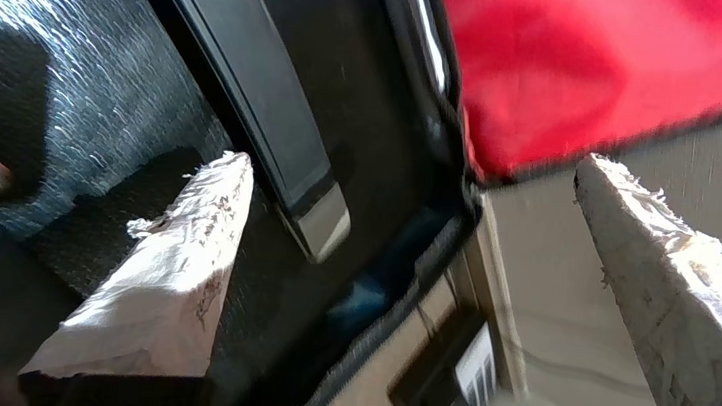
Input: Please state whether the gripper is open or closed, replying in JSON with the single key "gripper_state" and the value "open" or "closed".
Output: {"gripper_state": "open"}
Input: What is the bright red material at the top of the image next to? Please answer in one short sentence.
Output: The bright red material is next to a black item.
Input: How much is the distance from the spot at pixel (249, 99) to point (186, 36)? Roughly is fine.
Output: 3 centimetres
Input: In this photo, does the spot at pixel (249, 99) lie less than 9.8 centimetres from the point the shot was taken from? Answer yes or no.
Output: no
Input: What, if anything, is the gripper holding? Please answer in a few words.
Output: Nothing is being held.
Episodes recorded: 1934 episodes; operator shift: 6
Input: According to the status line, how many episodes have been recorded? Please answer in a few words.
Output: 1934 episodes
